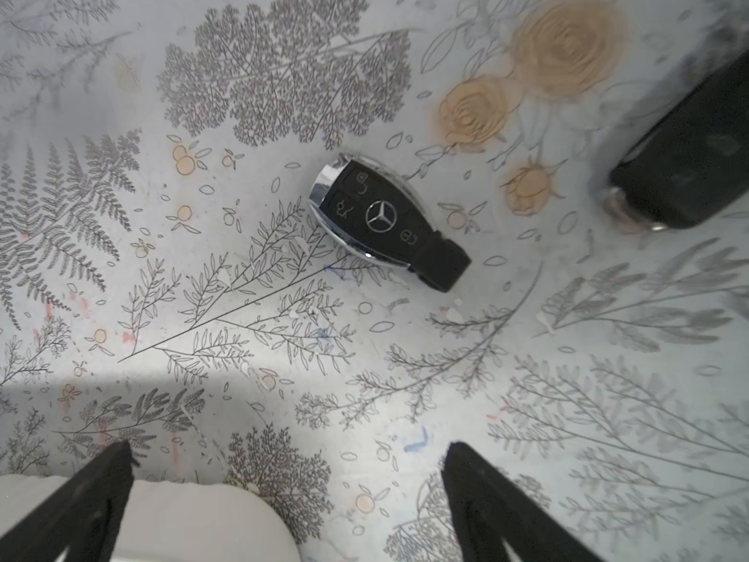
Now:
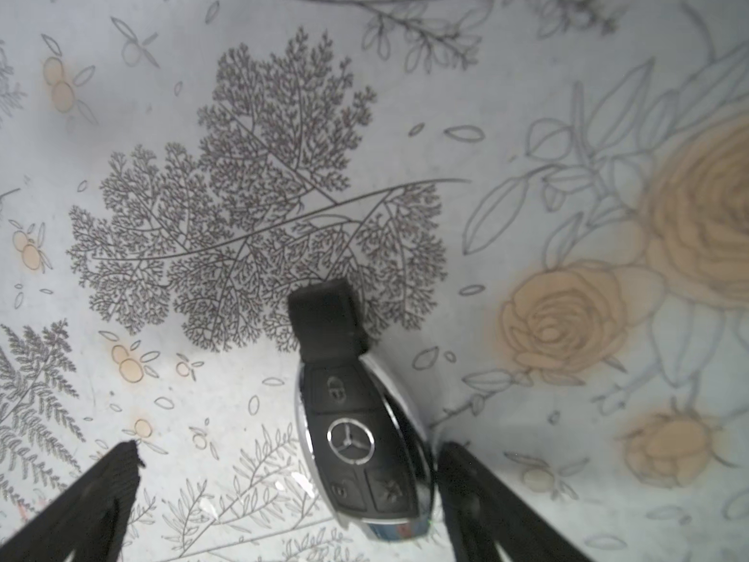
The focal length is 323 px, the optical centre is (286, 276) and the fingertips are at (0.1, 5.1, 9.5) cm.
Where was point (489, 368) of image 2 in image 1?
[431, 144]
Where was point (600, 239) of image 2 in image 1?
[492, 63]
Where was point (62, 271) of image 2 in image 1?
[148, 90]
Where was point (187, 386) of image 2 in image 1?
[227, 174]
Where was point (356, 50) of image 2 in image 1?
out of view
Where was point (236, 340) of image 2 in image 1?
[271, 136]
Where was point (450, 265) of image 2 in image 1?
[413, 80]
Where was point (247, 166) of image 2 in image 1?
[298, 19]
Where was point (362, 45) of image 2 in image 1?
out of view
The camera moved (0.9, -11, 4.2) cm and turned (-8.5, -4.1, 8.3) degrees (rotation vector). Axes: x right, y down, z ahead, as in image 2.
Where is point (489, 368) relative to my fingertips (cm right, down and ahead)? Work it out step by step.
Match in image 1: (431, 144)
Lens distortion: small
With the camera's turn undone = (431, 144) rotated by (8.5, 4.1, -8.3) degrees = (446, 53)
Parallax in y = 53 - 368 = -315 px
Pixels from centre = 53 - 276 = -223 px
Depth = (focal length * move down - pixels from centre * move ahead) / parallax = (323 * (-11) - (-223) * 4.2) / (-315) = (-3553 - (-936.6)) / (-315) = -2616.4 / (-315) = 8.3 cm
Right of the camera: about 5.2 cm
Down from the camera: about 2.2 cm
From the fingertips = (right, down, depth) - fingertips = (5.2, 2.2, 8.3) - (0.1, 5.1, 9.5) = (5.1, -2.9, -1.2) cm
If I closed now, would that point be between the fingertips? no
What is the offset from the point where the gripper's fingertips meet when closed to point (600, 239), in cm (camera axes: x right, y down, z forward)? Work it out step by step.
Match in image 1: (492, 63)
Lens distortion: small
With the camera's turn undone = (492, 63) rotated by (8.5, 4.1, -8.3) degrees = (513, -64)
Parallax in y = -64 - 239 = -303 px
Pixels from centre = -64 - 276 = -340 px
Depth = (focal length * move down - pixels from centre * move ahead) / parallax = (323 * (-11) - (-340) * 4.2) / (-303) = (-3553 - (-1428)) / (-303) = -2125 / (-303) = 7.0 cm
Right of the camera = (x - centre x) * depth / focal length = (600 - 286) * 7.0 / 323 = 6.8 cm
Down from the camera = (y - centre y) * depth / focal length = (239 - 276) * 7.0 / 323 = -0.8 cm
From the fingertips = (right, down, depth) - fingertips = (6.8, -0.8, 7.0) - (0.1, 5.1, 9.5) = (6.7, -5.9, -2.5) cm
If I closed now, would that point be between the fingertips? no
